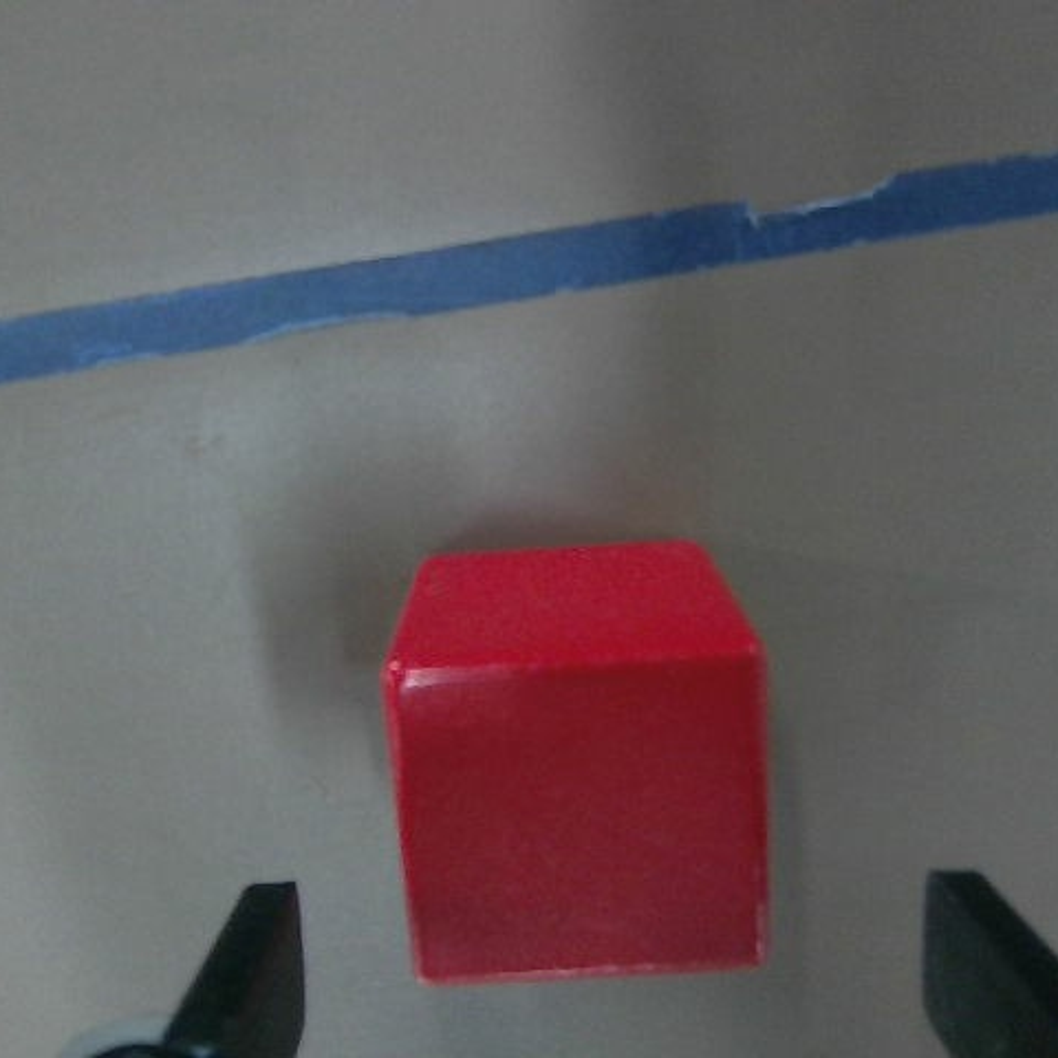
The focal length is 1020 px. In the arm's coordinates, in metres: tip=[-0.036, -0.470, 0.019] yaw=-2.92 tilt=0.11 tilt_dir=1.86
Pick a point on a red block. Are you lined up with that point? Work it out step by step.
Red block: at (576, 688)
Going straight down, the gripper lands at: (605, 899)
Offset right in the picture: about -0.006 m
Offset up in the picture: about 0.043 m
Picture right, in the arm's axes = (cos(yaw), sin(yaw)) = (cos(-2.92), sin(-2.92)) = (-0.976, -0.220)
Picture up, in the arm's axes = (-sin(yaw), cos(yaw)) = (0.220, -0.976)
Move = offset right * picture right + offset up * picture up = -0.006 * (-0.976, -0.220) + 0.043 * (0.220, -0.976) = (0.015, -0.041) m
Target = tip + move = (-0.036, -0.470) + (0.015, -0.041) = (-0.021, -0.511) m
Distance to move = sqrt(0.015^2 + (-0.041)^2) = 0.044 m
Lined up (within 0.02 m)? 0.044 >= 0.02, so no
